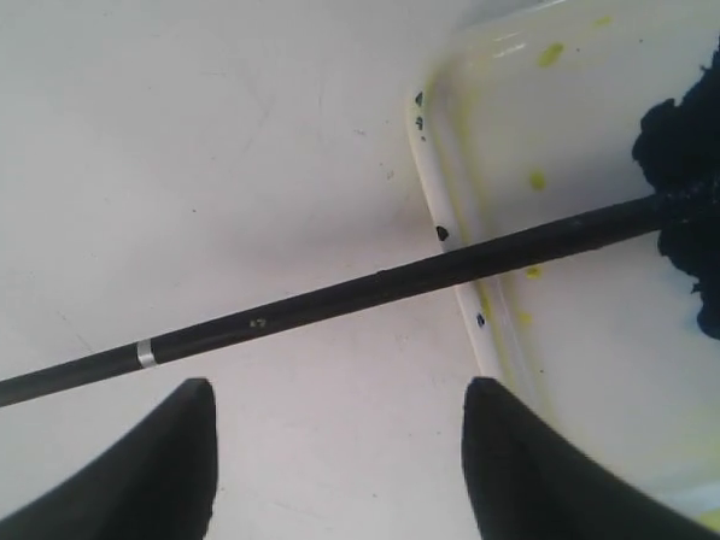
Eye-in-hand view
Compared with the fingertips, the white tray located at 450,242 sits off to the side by 4 cm right.
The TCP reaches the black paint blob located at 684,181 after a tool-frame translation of 13 cm right, 2 cm up and 11 cm forward.
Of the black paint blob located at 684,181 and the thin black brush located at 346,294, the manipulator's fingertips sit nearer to the thin black brush.
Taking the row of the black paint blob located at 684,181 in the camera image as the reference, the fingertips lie below it.
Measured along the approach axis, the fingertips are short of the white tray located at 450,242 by 10 cm.
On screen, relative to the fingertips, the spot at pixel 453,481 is lower.
